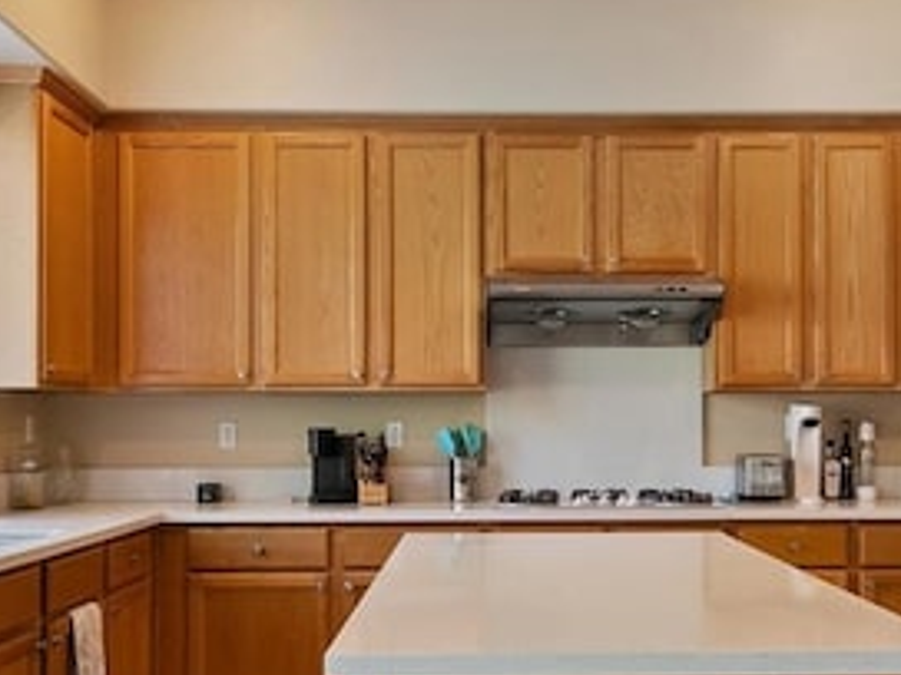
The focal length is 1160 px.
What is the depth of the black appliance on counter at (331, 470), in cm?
446.1
